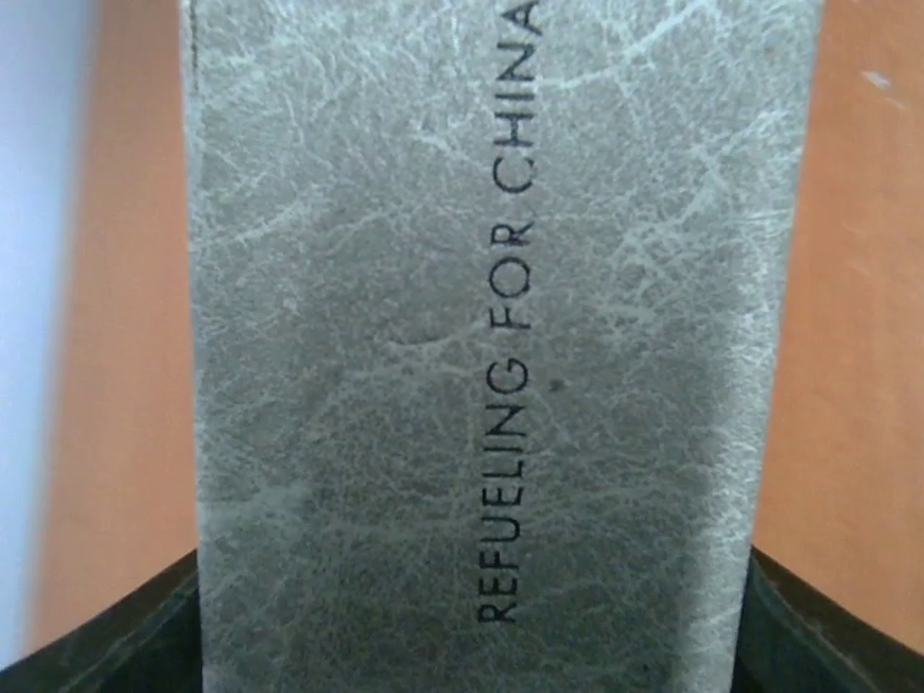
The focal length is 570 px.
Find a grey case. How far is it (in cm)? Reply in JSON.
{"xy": [488, 227], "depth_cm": 5.9}
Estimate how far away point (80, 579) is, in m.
0.397
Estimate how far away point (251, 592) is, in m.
0.066
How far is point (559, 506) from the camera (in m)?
0.064
